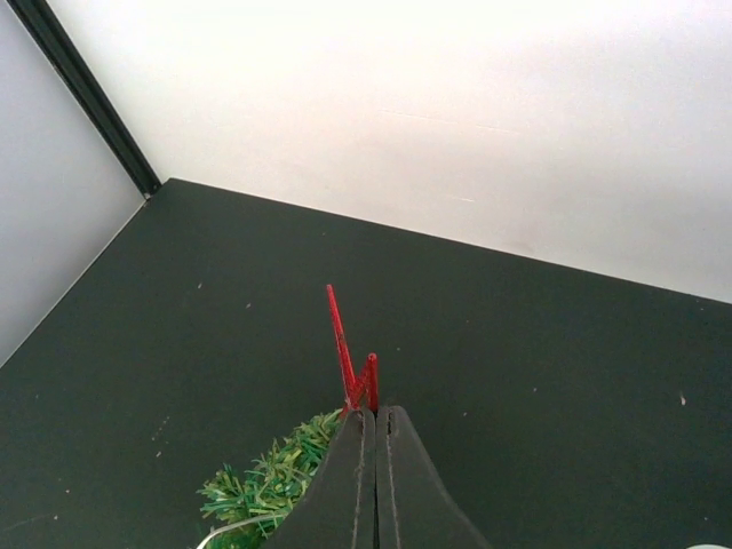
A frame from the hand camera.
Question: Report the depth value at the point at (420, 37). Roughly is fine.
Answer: about 42cm

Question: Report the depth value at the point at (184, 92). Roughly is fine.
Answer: about 60cm

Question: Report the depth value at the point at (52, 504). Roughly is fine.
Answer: about 48cm

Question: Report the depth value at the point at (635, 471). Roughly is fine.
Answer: about 43cm

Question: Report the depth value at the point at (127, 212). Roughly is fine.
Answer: about 80cm

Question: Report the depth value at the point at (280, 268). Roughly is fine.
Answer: about 63cm

